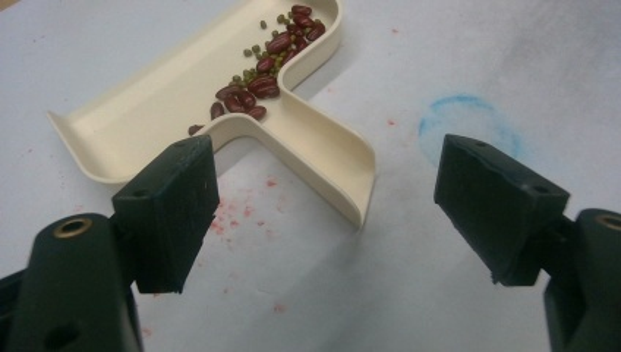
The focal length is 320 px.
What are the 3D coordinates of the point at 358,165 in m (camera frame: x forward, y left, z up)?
(0.156, -0.023, 0.006)

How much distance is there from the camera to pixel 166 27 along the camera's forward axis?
238 mm

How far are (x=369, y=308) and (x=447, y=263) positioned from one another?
3.6 cm

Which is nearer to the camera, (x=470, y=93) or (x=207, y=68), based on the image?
(x=470, y=93)

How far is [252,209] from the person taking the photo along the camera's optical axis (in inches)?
6.05

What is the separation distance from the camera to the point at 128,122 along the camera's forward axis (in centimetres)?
19.6

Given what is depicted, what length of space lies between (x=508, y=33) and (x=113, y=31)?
279mm

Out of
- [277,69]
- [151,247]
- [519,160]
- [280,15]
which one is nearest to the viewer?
[151,247]

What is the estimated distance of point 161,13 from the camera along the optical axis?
248 mm

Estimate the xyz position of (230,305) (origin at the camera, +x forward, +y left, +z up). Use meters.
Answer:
(0.133, 0.034, -0.054)

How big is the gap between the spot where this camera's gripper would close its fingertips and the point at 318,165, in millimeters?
52

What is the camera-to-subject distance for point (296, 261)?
0.14 meters

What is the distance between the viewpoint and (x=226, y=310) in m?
0.13

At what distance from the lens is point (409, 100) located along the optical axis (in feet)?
0.56

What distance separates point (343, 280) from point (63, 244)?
9.7 cm

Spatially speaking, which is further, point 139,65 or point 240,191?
point 139,65

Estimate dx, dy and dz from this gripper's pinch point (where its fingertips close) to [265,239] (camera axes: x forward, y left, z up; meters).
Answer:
(0.037, 0.025, -0.034)

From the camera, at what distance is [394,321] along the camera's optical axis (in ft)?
0.40

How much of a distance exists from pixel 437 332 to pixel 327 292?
0.142 feet

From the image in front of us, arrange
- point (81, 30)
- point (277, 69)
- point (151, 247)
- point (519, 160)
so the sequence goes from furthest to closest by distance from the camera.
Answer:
point (81, 30), point (277, 69), point (519, 160), point (151, 247)

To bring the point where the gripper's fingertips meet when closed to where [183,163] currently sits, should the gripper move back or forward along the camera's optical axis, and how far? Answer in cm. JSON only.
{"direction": "back", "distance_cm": 2.4}

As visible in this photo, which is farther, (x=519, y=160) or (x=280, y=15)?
(x=280, y=15)

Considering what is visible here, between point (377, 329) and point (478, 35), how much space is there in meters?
0.17

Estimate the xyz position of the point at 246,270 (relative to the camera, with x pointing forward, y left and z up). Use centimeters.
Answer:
(13.9, 2.8, -4.1)

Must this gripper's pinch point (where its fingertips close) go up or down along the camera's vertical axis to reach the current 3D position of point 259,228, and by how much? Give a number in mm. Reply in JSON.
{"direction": "down", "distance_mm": 29}

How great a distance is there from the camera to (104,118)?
20.1 centimetres

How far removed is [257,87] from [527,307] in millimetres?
164
